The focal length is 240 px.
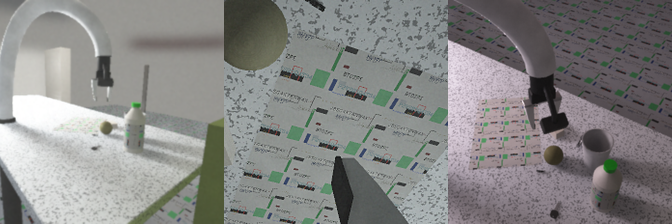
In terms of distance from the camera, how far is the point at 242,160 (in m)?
0.26

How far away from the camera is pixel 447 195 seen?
0.36 metres

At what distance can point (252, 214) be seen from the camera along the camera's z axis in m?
0.32

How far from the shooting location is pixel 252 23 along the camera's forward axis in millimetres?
140

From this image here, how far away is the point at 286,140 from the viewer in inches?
10.30
